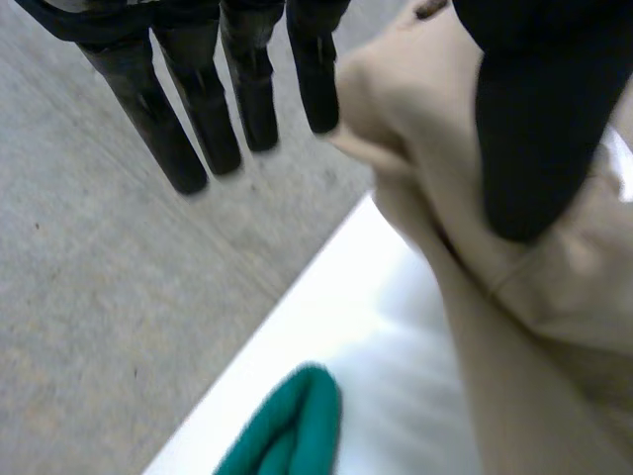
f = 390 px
Operator: Depth of the spot at pixel (252,156) from the viewer in m?
Robot: Close to 0.606 meters.
Operator: Distance between the spot at pixel (187,301) and the spot at pixel (252,156) please
(Unit: m)
Robot: The distance is about 0.240 meters.
Operator: How big is the depth gap between the spot at pixel (187,301) and the spot at pixel (351,434) in m?
Robot: Estimated 0.252 meters.
Operator: Depth reading at the spot at pixel (107,158) in m?
Robot: Depth: 0.518 meters.
